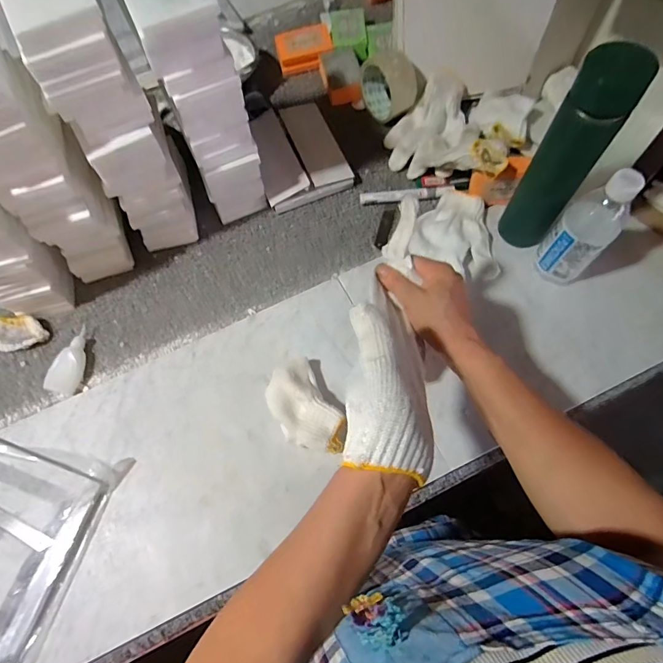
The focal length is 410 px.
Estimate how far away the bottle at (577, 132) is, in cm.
48.5
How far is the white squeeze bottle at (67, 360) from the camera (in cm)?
56.4
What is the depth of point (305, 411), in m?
0.487
